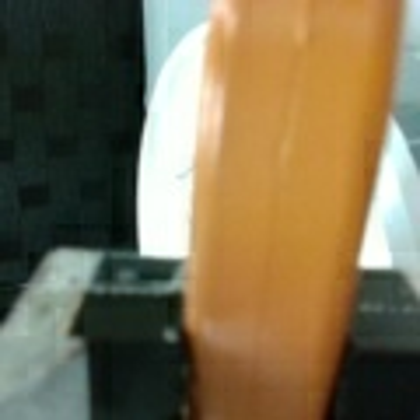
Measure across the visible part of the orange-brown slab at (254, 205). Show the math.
True span ≈ 1.5 cm
Edges: (195, 199), (362, 216)
Apparent span = √((362 - 195)² + (216 - 199)²) = 168 px
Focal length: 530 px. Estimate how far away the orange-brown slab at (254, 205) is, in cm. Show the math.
Distance = focal length · true span / apparent span = 530 · 1.5 / 168 = 4.7 cm
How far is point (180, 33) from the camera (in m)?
0.52
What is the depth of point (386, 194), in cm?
17.2
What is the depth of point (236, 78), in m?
0.04
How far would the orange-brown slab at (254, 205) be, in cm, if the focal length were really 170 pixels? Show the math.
Distance = focal length · true span / apparent span = 170 · 1.5 / 168 = 1.5 cm
